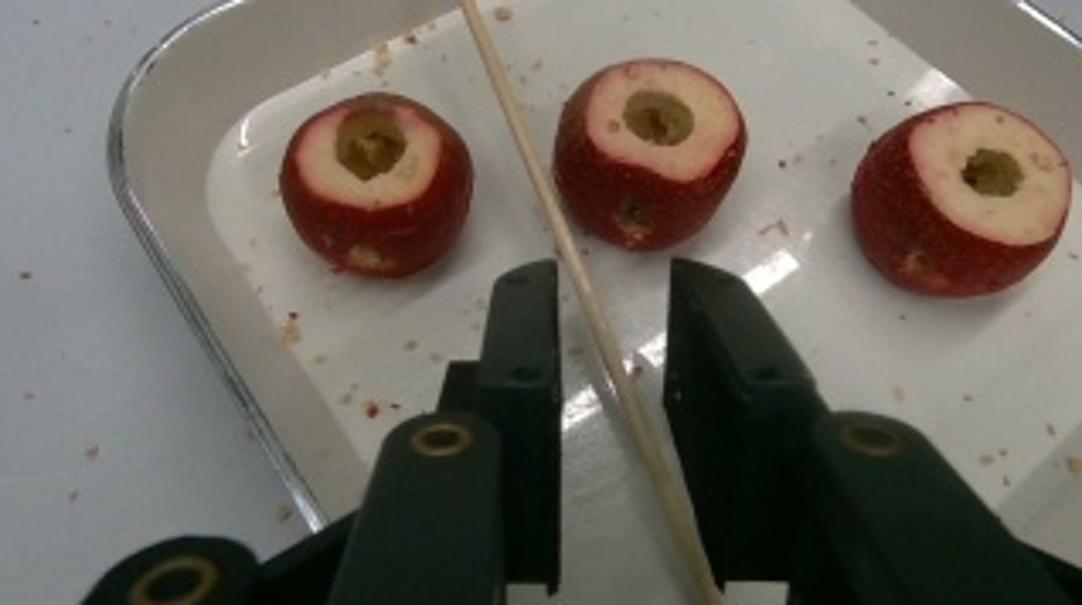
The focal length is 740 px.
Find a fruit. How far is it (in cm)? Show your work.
Position in the image: (961, 178)
Endpoints: (961, 103), (961, 294)
Size in the image = 294 - 103 = 191 px
True size ≈ 3.1 cm
Depth = focal length × true size / size in the image = 740 × 3.1 / 191 = 12.0 cm
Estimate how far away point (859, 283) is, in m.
0.124
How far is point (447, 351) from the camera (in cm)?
11.5
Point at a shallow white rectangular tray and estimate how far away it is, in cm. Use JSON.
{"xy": [1070, 382], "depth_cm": 11.8}
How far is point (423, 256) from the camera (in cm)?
11.4
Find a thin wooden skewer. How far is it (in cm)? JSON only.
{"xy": [576, 256], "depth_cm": 11.9}
